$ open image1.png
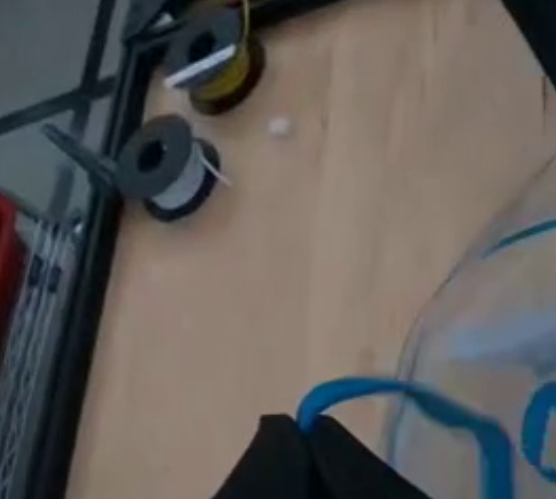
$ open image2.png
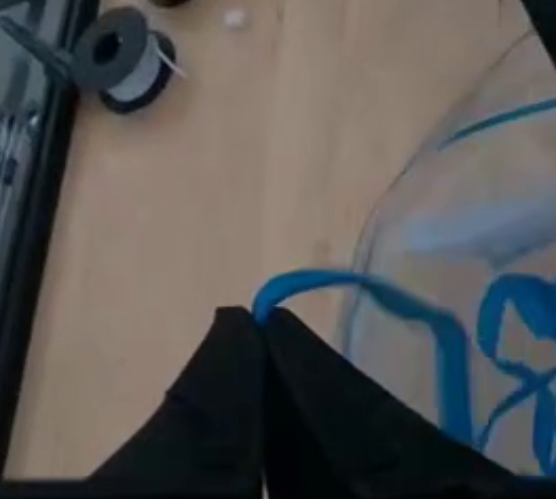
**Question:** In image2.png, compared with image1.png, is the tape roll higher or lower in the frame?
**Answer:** Higher.

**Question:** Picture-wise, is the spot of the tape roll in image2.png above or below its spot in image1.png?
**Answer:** Above.

